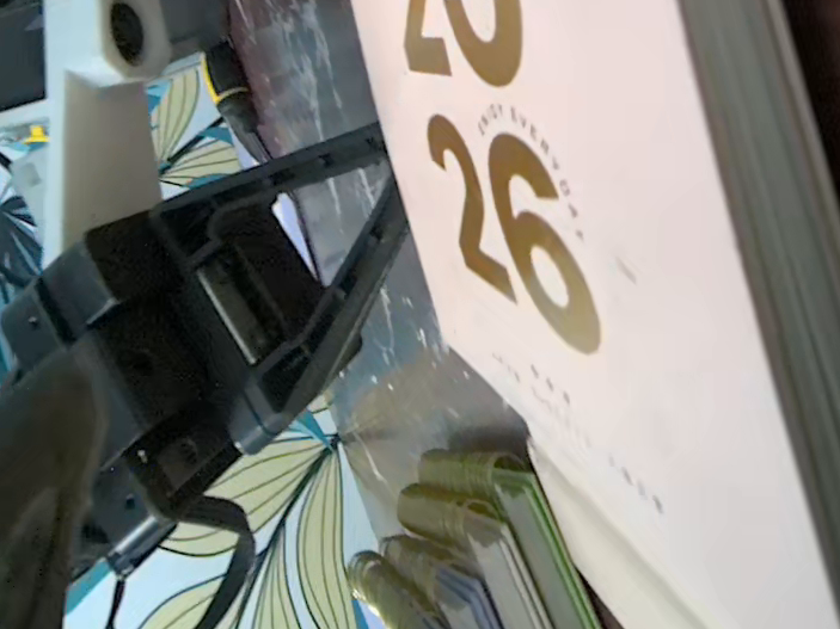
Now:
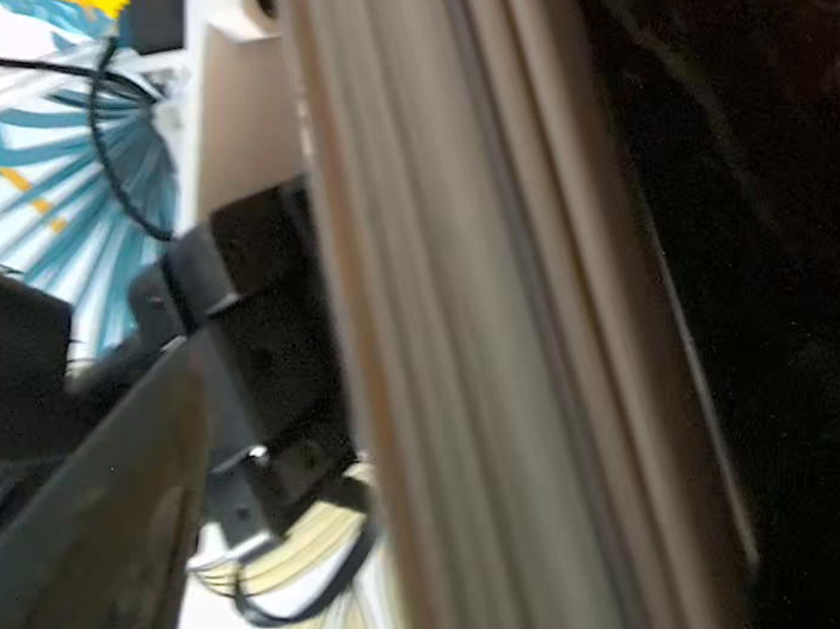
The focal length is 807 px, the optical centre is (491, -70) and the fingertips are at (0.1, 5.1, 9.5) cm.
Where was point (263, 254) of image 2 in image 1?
[138, 266]
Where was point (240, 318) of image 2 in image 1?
[120, 324]
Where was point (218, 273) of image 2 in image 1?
[95, 284]
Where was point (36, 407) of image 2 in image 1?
out of view
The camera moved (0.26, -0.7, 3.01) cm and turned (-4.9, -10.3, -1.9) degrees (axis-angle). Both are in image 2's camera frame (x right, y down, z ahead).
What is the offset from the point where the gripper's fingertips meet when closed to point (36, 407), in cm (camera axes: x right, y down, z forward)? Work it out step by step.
Match in image 1: out of view, so can't triangulate
Estimated depth ≈ 21.4 cm
Right of the camera ≈ -12.1 cm
Down from the camera ≈ 11.8 cm
From the fingertips = (right, down, depth) - fingertips = (-12.1, 11.8, 21.4) - (0.1, 5.1, 9.5) = (-12.2, 6.7, 11.9) cm
Is that point where the fingertips would close? no
